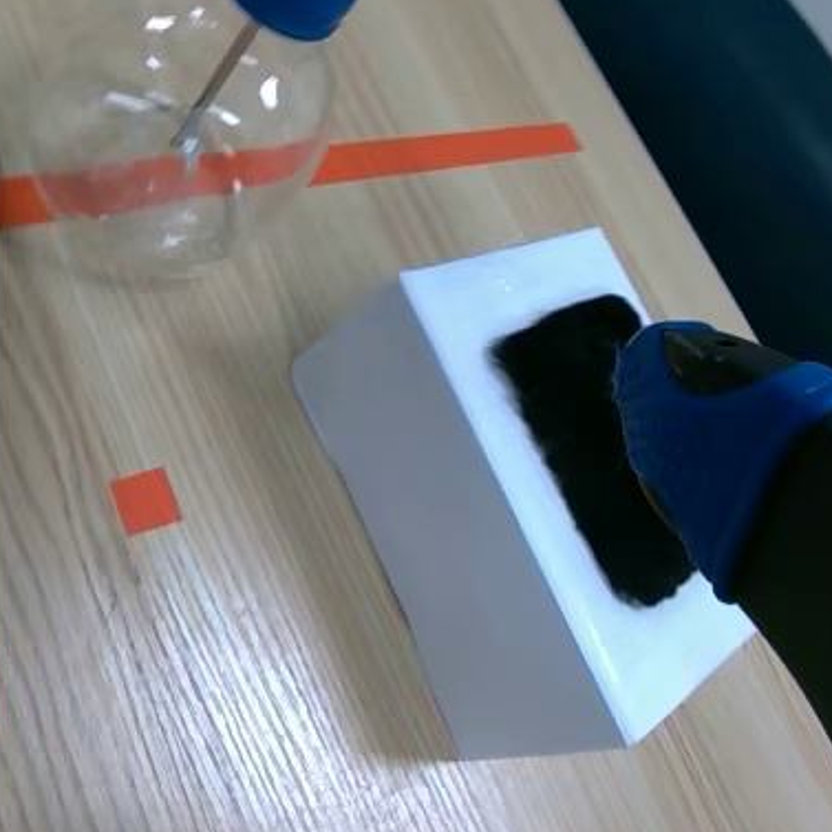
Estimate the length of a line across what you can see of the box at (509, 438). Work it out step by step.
Physical size ≈ 15.3 cm
Edge pixels: (433, 267), (643, 739)
Size in the image = sqrt((643 - 433)^2 + (739 - 267)^2) = 517 px
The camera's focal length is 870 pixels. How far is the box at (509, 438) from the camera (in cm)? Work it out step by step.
Distance from the camera = focal length * physical size / size in the image = 870 * 15.3 / 517 = 25.7 cm
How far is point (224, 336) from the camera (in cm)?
32.4
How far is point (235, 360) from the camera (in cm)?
32.2
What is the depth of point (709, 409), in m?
0.09
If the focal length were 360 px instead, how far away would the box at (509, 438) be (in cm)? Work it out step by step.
Distance from the camera = focal length * physical size / size in the image = 360 * 15.3 / 517 = 10.7 cm
